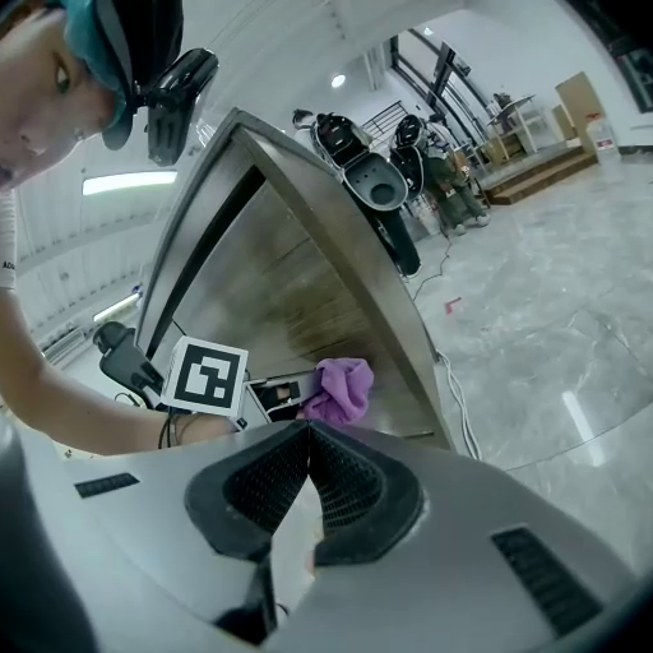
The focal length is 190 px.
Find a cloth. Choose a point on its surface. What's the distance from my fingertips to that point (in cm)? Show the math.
Where the fingertips would meet: at (297, 416), depth: about 10.7 cm
Cloth: at (339, 390), depth: about 23.0 cm
Ahead = object depth - fingertip depth = 23.0 - 10.7 = 12.3 cm
Right of the fingertips: about 4.5 cm
Down from the fingertips: about 2.8 cm
Straight-line distance = sqrt(ahead^2 + right^2 + down^2) = sqrt(12.3^2 + 4.5^2 + 2.8^2) = 13.4 cm
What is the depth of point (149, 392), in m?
1.087
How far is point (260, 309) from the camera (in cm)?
27.3
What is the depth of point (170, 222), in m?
0.233
